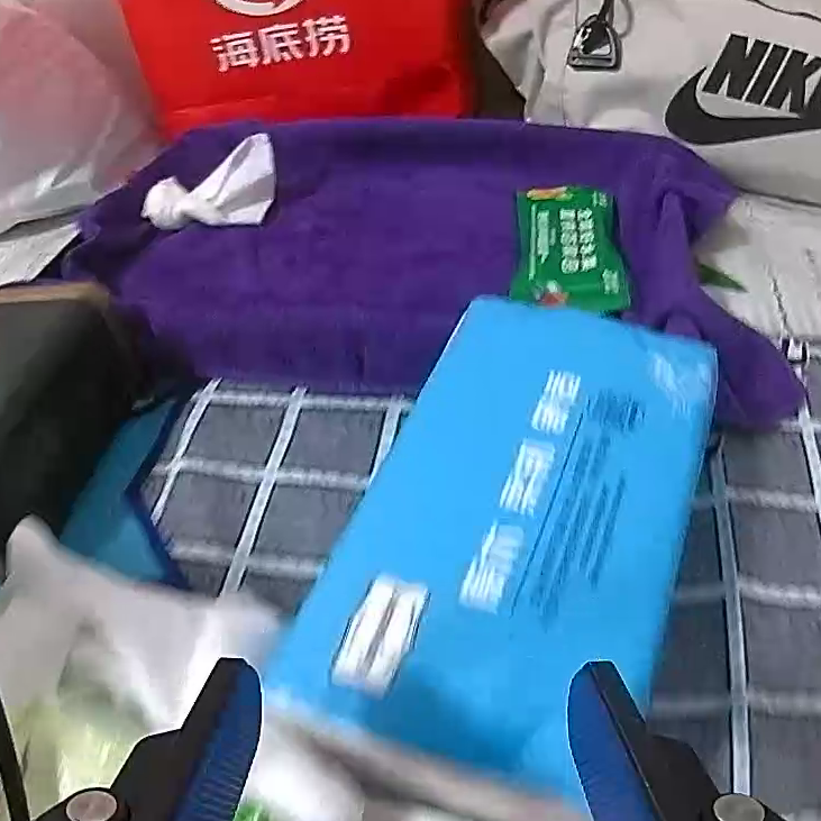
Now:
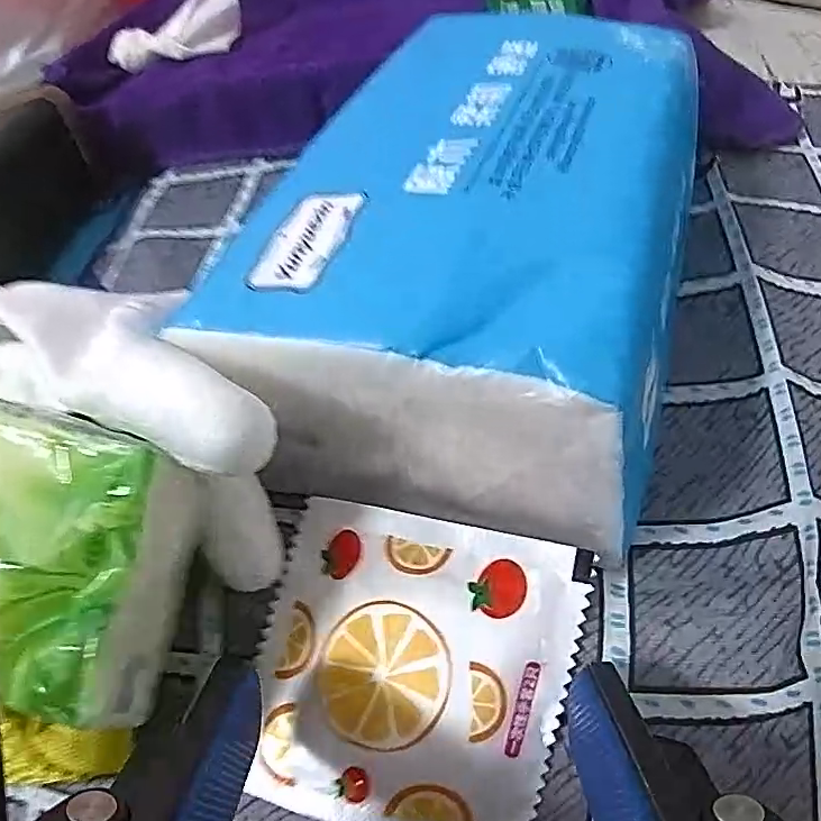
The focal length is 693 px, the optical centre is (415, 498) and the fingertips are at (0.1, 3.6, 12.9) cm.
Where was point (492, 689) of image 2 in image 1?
out of view
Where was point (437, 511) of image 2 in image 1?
[464, 815]
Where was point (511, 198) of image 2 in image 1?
[548, 624]
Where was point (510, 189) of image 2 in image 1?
[548, 612]
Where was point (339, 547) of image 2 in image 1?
out of view
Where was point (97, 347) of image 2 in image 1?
[191, 673]
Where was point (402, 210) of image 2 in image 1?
[458, 620]
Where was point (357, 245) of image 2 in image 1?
[422, 650]
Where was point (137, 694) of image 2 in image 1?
out of view
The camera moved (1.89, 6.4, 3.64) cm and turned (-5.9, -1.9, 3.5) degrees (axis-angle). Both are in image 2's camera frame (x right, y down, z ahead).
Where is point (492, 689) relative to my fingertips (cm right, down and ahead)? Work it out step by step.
Same point in image 1: out of view, so can't triangulate
Estimated depth ≈ 12.9 cm
Right of the camera ≈ 1.5 cm
Down from the camera ≈ 3.7 cm
From the fingertips = (right, down, depth) - fingertips = (1.5, 3.7, 12.9) - (0.1, 3.6, 12.9) = (1.4, 0.1, 0.0) cm
If I closed now, would that point be between the fingertips? yes
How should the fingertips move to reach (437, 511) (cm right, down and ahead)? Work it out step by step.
Same point in image 1: (464, 815)
Lens distortion: too large to triangulate
Estimated depth ≈ 14.2 cm
Right of the camera = (x - centre x) × depth / focal length = (437 - 415) × 14.2 / 693 = 0.5 cm
Down from the camera = (y - centre y) × depth / focal length = (511 - 498) × 14.2 / 693 = 0.3 cm
From the fingertips = (right, down, depth) - fingertips = (0.5, 0.3, 14.2) - (0.1, 3.6, 12.9) = (0.4, -3.3, 1.3) cm
If I closed now, would that point be between the fingertips? no
